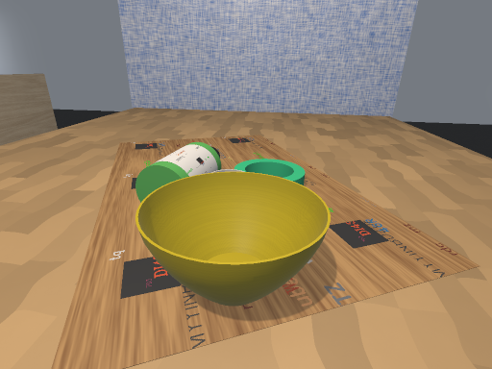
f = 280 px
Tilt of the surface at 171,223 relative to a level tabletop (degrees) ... 62°
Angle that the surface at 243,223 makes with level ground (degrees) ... 56°
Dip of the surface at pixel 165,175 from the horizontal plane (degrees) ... 90°
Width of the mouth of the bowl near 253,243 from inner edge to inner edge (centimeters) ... 13.8 centimetres
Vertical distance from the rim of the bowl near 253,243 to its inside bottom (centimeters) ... 6.8 centimetres
